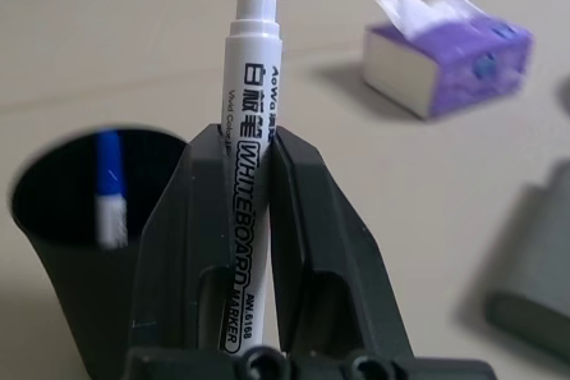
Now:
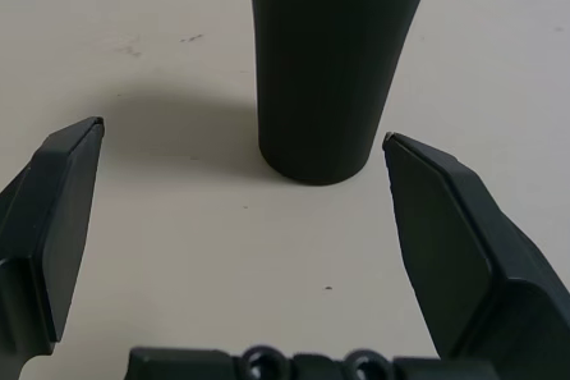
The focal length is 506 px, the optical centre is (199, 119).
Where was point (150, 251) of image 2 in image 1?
out of view
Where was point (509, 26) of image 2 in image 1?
[345, 162]
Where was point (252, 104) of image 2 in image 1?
hidden
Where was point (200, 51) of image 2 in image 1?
hidden
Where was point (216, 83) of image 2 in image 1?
hidden
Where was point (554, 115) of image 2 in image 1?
hidden
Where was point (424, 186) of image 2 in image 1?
on the gripper
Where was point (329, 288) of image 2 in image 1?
out of view
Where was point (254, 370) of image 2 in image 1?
on the gripper
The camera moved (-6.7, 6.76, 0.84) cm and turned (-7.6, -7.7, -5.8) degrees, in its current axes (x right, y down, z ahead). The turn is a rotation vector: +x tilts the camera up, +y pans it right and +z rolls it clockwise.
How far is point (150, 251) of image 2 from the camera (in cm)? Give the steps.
In image 1: out of view, so can't triangulate
Depth ≈ 24.0 cm
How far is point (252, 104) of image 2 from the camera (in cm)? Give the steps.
In image 1: hidden, so can't triangulate
Depth ≈ 32.5 cm
